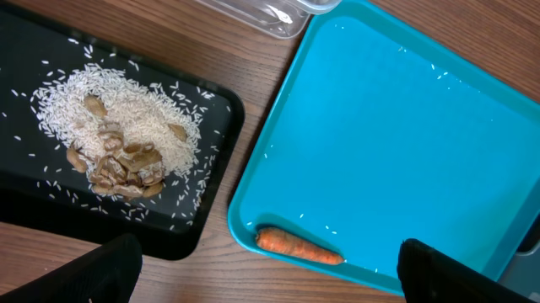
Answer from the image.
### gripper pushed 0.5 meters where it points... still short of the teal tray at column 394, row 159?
no

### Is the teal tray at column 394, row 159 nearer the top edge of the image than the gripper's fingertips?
yes

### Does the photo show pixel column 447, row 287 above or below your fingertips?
below

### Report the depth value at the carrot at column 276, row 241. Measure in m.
approximately 0.316 meters

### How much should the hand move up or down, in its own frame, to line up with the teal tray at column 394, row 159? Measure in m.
down 0.086 meters

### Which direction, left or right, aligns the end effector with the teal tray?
right

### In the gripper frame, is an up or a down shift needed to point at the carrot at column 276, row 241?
down

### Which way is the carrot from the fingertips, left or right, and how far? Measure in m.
right 0.007 meters

